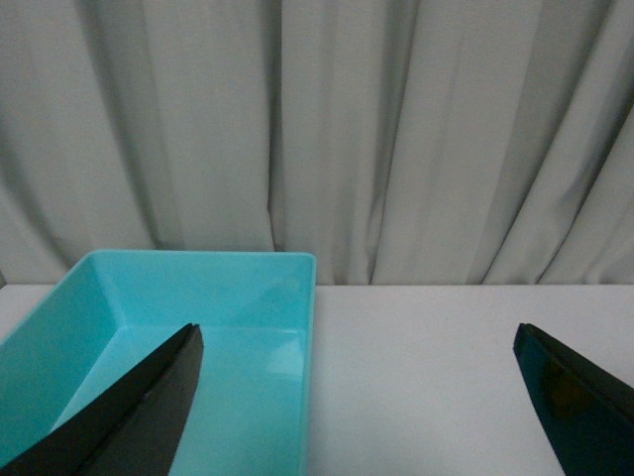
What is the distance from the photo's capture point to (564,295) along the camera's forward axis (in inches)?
20.58

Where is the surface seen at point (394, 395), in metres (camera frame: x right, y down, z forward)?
(0.077, 0.150, 0.390)

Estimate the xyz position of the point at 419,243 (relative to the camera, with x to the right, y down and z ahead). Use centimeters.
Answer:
(12.7, 0.0, 48.8)

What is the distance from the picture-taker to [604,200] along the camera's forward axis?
0.442 m

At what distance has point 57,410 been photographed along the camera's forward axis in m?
0.359

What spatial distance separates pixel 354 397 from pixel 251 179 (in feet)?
0.813

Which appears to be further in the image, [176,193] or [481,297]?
[481,297]

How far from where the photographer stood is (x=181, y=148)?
41.0cm

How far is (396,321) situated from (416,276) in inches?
3.19

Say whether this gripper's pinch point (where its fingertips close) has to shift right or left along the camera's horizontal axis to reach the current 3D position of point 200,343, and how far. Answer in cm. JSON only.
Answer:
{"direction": "left", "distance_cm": 3.9}

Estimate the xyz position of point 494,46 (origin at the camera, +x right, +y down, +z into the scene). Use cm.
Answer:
(15.8, -17.6, 34.9)

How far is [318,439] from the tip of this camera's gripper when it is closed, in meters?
0.289

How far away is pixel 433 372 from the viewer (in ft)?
1.358

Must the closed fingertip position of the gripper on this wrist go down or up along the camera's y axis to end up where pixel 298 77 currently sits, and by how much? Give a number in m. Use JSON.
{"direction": "up", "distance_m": 0.174}

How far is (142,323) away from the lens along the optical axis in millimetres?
460

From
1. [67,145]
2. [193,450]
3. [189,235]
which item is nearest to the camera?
[193,450]

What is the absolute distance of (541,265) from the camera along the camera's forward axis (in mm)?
517

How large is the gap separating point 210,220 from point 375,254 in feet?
0.688

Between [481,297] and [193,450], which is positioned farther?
[481,297]

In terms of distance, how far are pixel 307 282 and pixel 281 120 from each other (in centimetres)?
16.9

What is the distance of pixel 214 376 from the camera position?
403 millimetres

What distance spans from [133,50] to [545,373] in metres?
0.420

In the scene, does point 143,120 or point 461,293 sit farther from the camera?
point 461,293

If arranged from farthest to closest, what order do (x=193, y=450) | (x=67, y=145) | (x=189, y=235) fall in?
(x=189, y=235)
(x=67, y=145)
(x=193, y=450)

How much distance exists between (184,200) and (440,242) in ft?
1.012

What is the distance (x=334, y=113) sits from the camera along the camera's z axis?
1.283ft

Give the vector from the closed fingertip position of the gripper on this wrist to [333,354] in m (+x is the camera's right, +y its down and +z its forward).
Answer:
(0.009, 0.099, 0.330)
